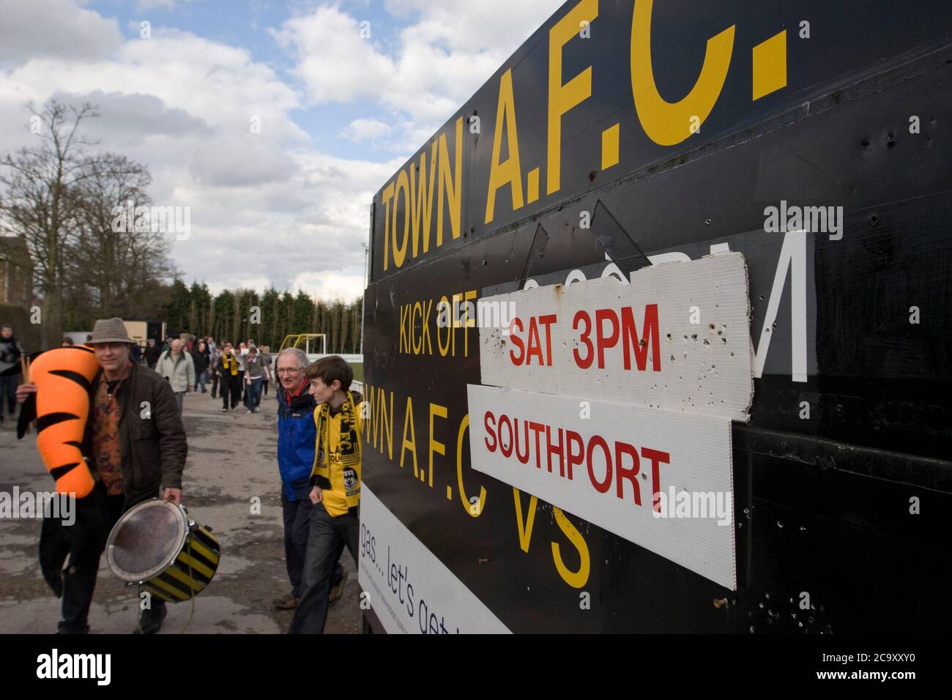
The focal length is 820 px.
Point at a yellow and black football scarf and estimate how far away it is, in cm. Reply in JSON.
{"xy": [345, 449], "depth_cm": 466.9}
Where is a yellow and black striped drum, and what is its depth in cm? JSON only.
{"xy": [162, 550], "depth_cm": 432.6}
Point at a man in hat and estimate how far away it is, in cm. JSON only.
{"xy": [119, 464], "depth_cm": 451.8}
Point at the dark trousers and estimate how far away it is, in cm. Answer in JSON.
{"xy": [86, 572], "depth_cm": 444.9}
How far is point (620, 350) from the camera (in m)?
2.348
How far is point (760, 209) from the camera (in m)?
2.064
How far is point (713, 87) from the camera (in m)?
2.173
